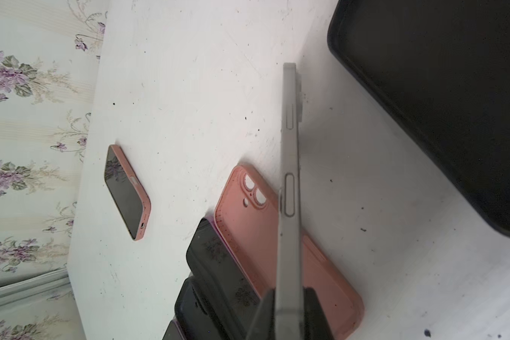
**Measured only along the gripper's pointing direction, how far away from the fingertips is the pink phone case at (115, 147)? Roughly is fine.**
32 cm

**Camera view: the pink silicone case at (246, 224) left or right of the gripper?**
left

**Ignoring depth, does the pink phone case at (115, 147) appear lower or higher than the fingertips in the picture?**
higher

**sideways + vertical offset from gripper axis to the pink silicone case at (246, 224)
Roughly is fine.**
4 cm left / 7 cm down

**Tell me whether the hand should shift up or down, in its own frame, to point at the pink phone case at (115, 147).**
down

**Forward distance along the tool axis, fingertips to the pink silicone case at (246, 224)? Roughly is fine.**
12 cm

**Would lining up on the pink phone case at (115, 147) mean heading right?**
no

